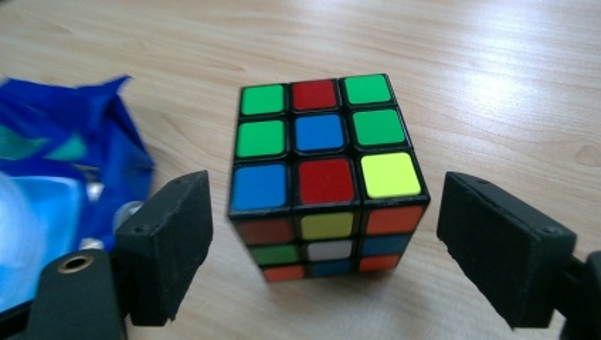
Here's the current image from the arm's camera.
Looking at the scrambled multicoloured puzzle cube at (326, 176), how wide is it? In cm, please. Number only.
4.6
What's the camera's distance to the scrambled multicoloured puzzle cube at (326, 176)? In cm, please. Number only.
7.5
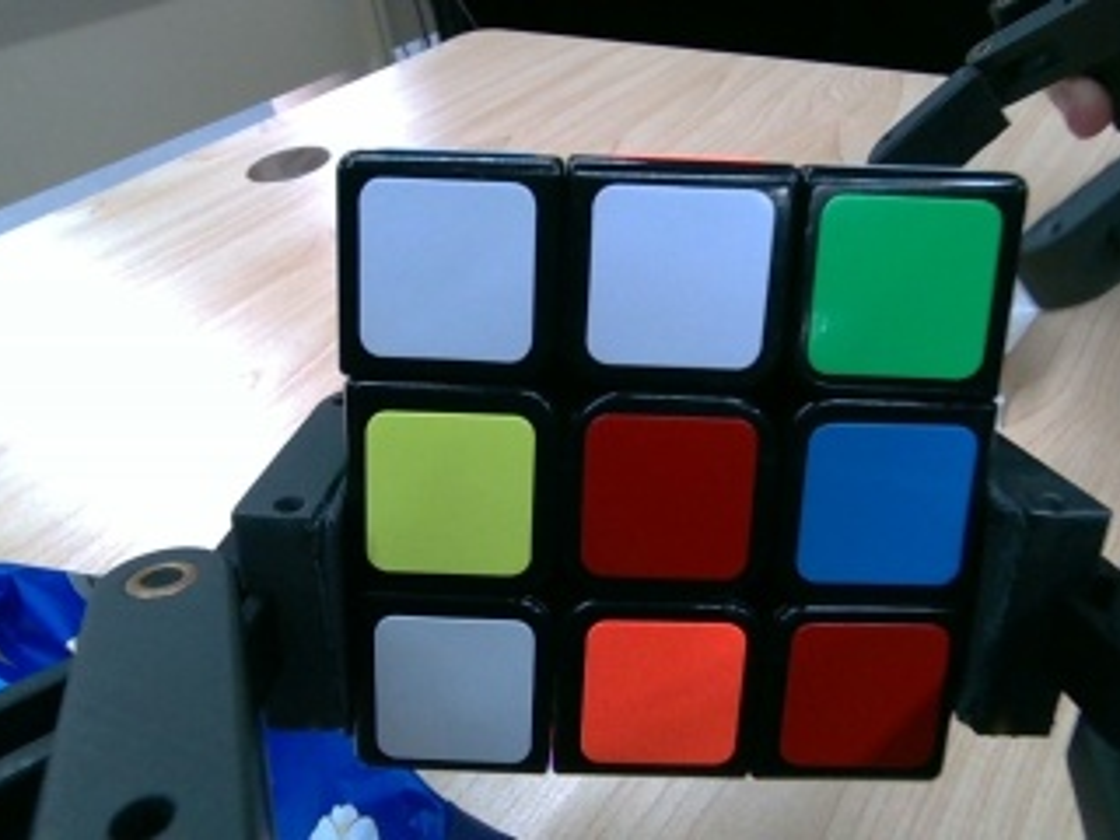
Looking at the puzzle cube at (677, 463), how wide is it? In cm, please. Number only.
5.9
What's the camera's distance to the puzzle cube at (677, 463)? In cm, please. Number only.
7.1
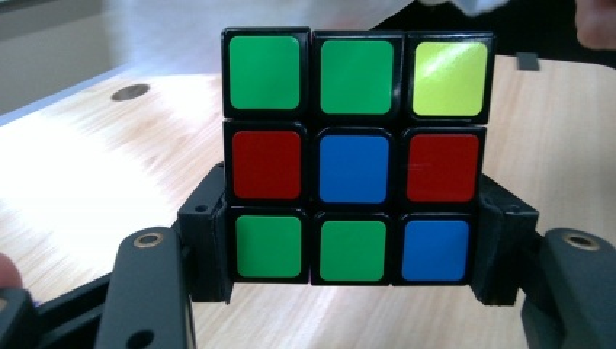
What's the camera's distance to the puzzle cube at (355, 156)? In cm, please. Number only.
7.4
